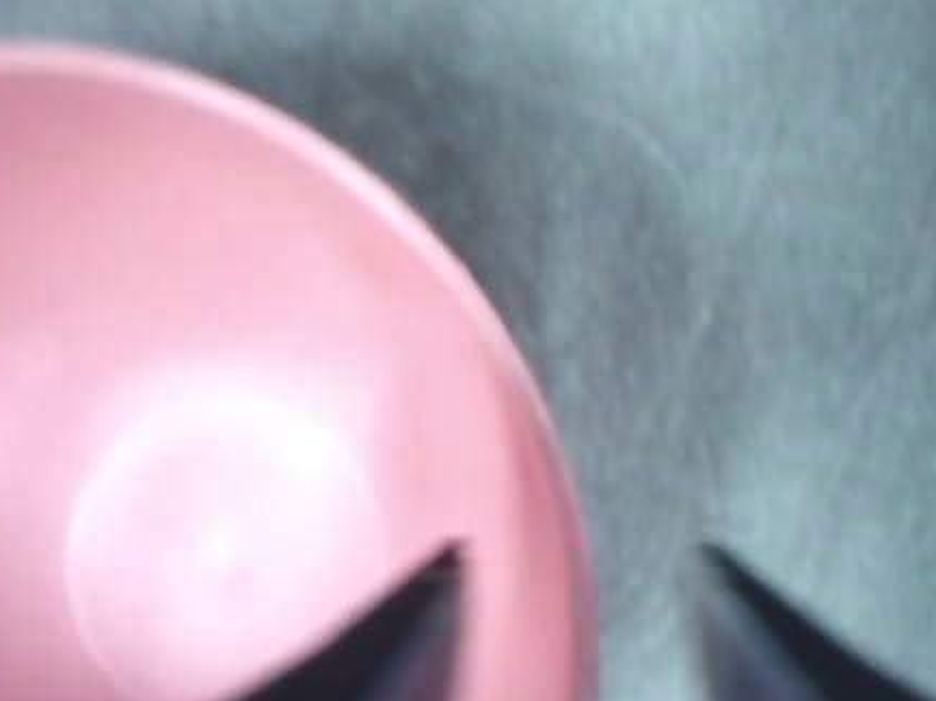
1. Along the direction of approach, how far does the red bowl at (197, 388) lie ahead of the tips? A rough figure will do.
Looks like 6 cm.
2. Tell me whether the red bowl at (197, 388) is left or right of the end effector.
I'd say left.
